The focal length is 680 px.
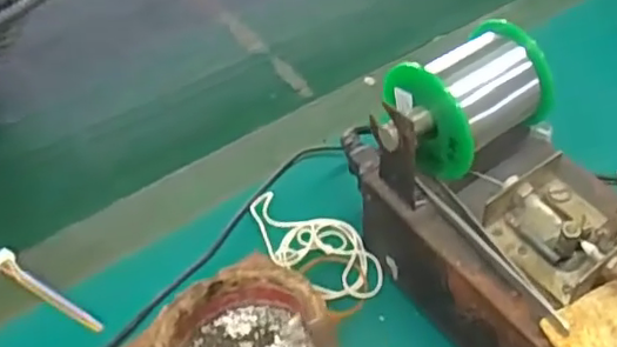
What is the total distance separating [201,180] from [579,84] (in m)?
0.421

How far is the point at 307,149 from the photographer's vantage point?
500mm

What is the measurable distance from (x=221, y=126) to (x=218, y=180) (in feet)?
0.239

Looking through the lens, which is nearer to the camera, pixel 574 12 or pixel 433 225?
pixel 433 225

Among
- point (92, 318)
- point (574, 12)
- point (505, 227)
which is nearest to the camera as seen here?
point (505, 227)

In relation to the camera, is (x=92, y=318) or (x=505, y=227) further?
(x=92, y=318)

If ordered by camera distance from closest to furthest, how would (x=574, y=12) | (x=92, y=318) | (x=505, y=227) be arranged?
(x=505, y=227), (x=92, y=318), (x=574, y=12)

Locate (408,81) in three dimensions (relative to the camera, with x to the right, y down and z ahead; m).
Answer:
(0.055, -0.050, 0.373)

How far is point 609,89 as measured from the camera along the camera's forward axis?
671 millimetres

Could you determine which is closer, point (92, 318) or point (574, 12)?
point (92, 318)

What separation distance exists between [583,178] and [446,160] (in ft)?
0.296

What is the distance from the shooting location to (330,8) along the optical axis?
0.660 m

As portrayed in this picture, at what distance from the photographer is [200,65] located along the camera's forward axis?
59.0cm

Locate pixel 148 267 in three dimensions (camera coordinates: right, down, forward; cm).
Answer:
(-9.1, 5.5, 45.4)

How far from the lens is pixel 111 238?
0.470 m

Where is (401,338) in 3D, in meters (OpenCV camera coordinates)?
(0.057, 0.097, 0.415)

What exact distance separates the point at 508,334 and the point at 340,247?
0.139m

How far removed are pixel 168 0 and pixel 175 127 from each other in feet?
0.506

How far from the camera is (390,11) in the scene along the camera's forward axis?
0.644 m

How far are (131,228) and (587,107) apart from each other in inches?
18.48

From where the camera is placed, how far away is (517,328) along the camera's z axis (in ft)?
1.081

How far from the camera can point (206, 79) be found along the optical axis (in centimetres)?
57.9

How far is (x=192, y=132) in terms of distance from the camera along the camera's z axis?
550mm
